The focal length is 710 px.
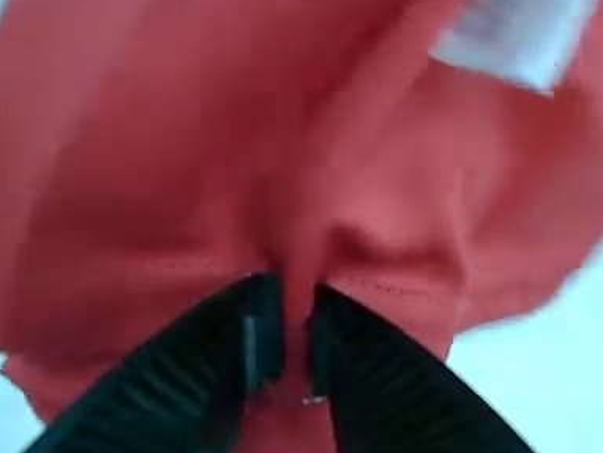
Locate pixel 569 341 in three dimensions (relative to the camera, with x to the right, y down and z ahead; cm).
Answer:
(7.9, 3.4, 21.0)

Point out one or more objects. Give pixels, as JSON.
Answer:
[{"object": "white label", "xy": [516, 21]}]

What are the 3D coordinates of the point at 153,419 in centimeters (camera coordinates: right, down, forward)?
(-1.9, 2.5, 9.6)

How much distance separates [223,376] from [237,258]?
4.4 cm

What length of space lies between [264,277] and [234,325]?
0.018m

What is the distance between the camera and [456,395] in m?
0.101

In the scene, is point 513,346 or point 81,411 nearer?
point 81,411

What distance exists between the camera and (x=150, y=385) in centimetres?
10.2

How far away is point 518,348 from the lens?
8.39 inches

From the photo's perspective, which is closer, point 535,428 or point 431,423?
point 431,423

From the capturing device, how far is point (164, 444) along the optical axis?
0.092 metres

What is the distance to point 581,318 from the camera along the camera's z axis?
207mm

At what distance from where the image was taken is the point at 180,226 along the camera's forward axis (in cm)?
14.9

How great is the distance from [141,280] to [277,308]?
3.6 centimetres

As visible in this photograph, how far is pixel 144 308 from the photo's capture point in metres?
0.154

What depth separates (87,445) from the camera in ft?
0.298
